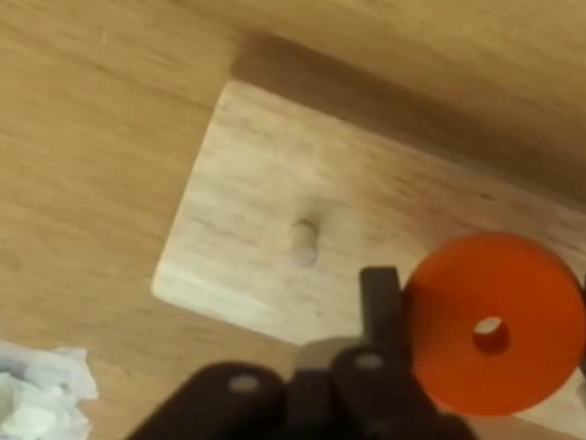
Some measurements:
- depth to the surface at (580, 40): 18.0 cm
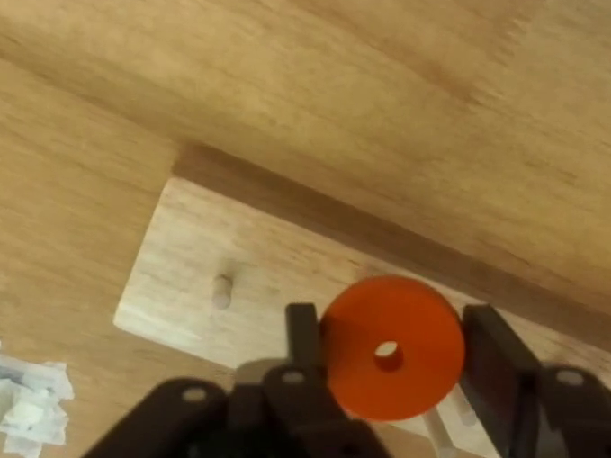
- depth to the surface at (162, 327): 21.1 cm
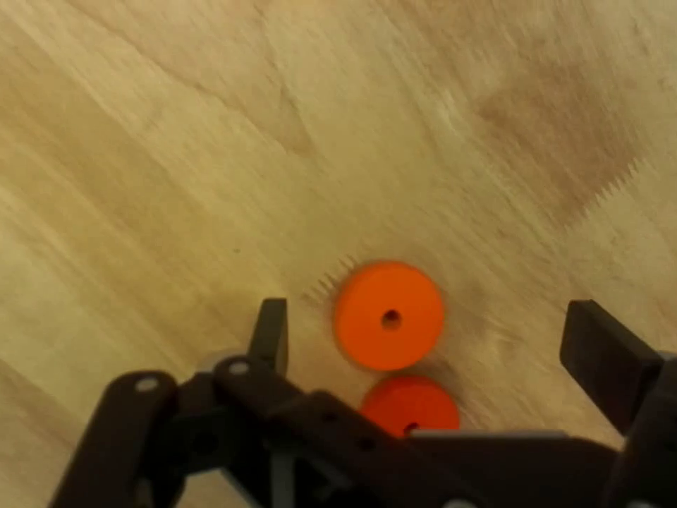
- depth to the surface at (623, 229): 19.6 cm
